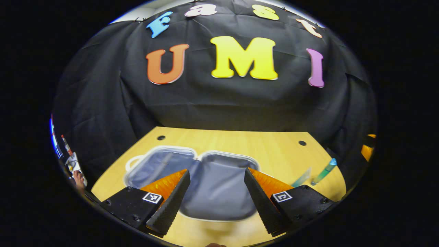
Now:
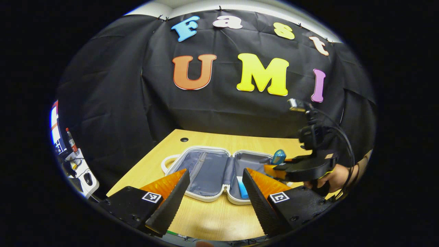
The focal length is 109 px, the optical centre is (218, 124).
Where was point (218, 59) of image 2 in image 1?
[190, 47]
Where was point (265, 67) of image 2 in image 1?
[245, 48]
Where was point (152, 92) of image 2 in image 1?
[131, 92]
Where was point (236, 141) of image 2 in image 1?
[217, 138]
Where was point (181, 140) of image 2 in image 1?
[158, 138]
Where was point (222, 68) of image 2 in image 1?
[195, 56]
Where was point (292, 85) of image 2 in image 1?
[282, 67]
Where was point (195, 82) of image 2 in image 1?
[168, 75]
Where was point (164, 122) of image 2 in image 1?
[147, 121]
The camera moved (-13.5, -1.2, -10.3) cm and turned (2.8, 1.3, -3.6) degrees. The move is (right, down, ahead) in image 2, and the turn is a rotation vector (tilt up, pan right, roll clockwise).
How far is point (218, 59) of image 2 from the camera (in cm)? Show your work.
In image 1: (190, 47)
Lens distortion: too large to triangulate
Depth by eye ≈ 57.3 cm
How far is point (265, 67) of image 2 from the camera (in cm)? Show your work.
In image 1: (245, 48)
Lens distortion: too large to triangulate
Depth by eye ≈ 53.9 cm
